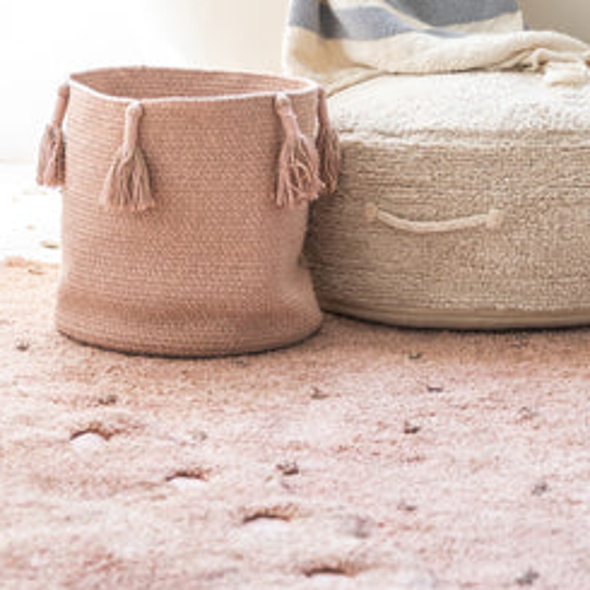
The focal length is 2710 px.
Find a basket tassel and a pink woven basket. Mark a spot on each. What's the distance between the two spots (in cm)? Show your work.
Basket tassel: at (295, 160), depth ≈ 299.0 cm
Pink woven basket: at (186, 208), depth ≈ 298.5 cm
Offset in the image plane ≈ 13.1 cm
Depth offset = 299.0 − 298.5 = 0.5 cm
Total distance = √(offset in the image plane² + depth offset²) = √(13.1² + 0.5²) = 13.1 cm
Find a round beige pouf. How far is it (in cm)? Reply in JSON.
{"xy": [509, 198], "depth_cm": 307.6}
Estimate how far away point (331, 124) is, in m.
3.11
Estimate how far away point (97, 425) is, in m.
2.79
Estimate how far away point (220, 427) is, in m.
2.81
